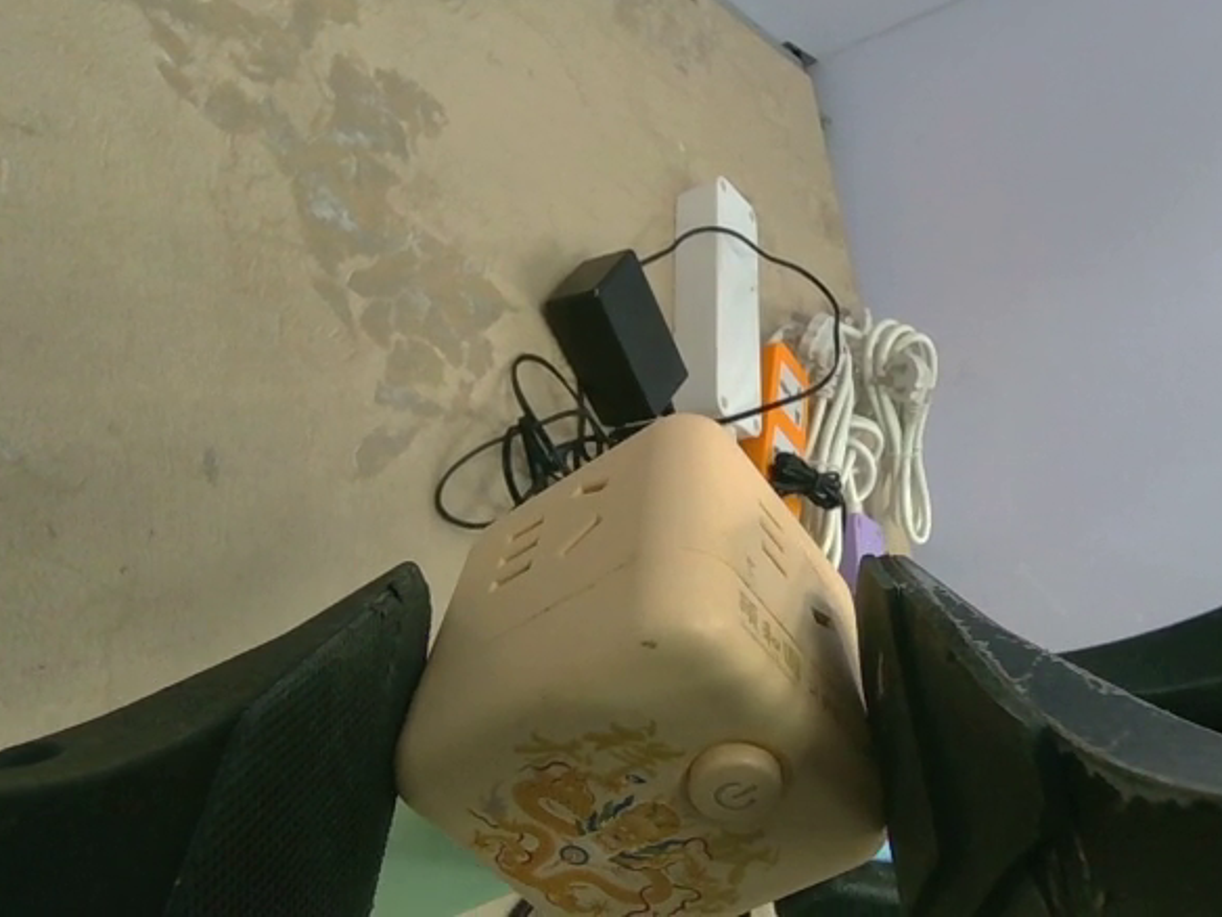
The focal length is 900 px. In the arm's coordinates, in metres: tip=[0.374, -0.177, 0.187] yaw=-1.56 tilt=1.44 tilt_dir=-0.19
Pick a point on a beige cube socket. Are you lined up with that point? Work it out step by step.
Beige cube socket: at (635, 750)
Where the gripper would land if lowered straight down: (658, 569)
Gap right in the image ≈ -0.019 m
Gap up in the image ≈ -0.031 m
Image right, in the arm's axes = (cos(yaw), sin(yaw)) = (cos(-1.56), sin(-1.56)) = (0.011, -1.000)
Image up, in the arm's axes = (-sin(yaw), cos(yaw)) = (1.000, 0.011)
Move = gap right × image right + gap up × image up = -0.019 × (0.011, -1.000) + (-0.031) × (1.000, 0.011) = (-0.031, 0.019) m
Target = tip + move = (0.374, -0.177) + (-0.031, 0.019) = (0.343, -0.158) m
Length of the move = √((-0.031)² + 0.019²) = 0.036 m
Lined up (within 0.02 m)? 0.036 ≥ 0.02, so no
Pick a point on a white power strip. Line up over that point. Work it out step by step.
White power strip: at (714, 258)
Where the gripper would land if lowered straight down: (658, 569)
Gap right in the image ≈ 0.238 m
Gap up in the image ≈ 0.280 m
Image right, in the arm's axes = (cos(yaw), sin(yaw)) = (cos(-1.56), sin(-1.56)) = (0.011, -1.000)
Image up, in the arm's axes = (-sin(yaw), cos(yaw)) = (1.000, 0.011)
Move = gap right × image right + gap up × image up = 0.238 × (0.011, -1.000) + 0.280 × (1.000, 0.011) = (0.283, -0.235) m
Target = tip + move = (0.374, -0.177) + (0.283, -0.235) = (0.657, -0.412) m
Length of the move = √(0.283² + (-0.235)²) = 0.368 m
Already lined up (within 0.02 m)? 0.368 ≥ 0.02, so no
